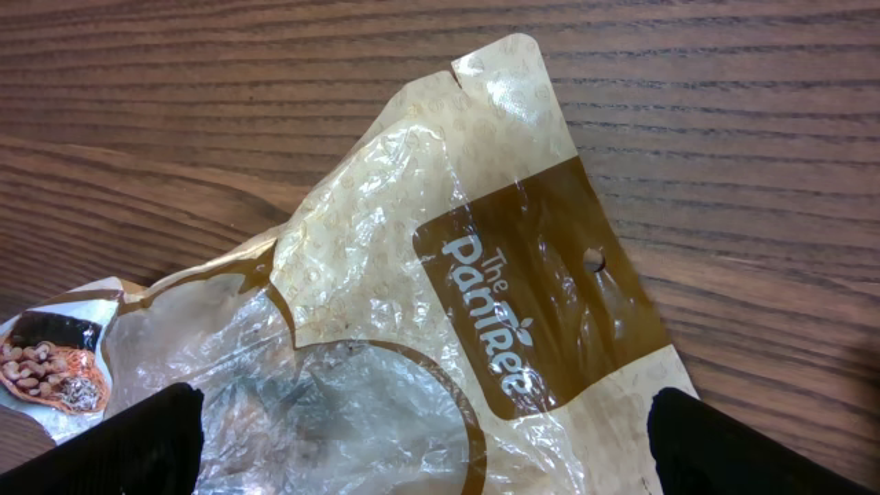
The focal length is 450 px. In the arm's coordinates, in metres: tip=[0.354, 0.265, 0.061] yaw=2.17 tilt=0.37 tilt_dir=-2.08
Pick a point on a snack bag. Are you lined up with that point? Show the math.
Snack bag: at (420, 345)
Where the gripper would land: (466, 330)
Gap right in the picture ≈ -0.016 m
Gap up in the picture ≈ -0.005 m
Picture right, in the arm's axes = (cos(yaw), sin(yaw)) = (cos(2.17), sin(2.17)) = (-0.564, 0.826)
Picture up, in the arm's axes = (-sin(yaw), cos(yaw)) = (-0.826, -0.564)
Move = gap right × picture right + gap up × picture up = -0.016 × (-0.564, 0.826) + (-0.005) × (-0.826, -0.564) = (0.013, -0.010) m
Target = tip + move = (0.354, 0.265) + (0.013, -0.010) = (0.367, 0.255) m
Length of the move = √(0.013² + (-0.010)²) = 0.016 m
Lined up (within 0.02 m)? 0.016 < 0.02, so yes
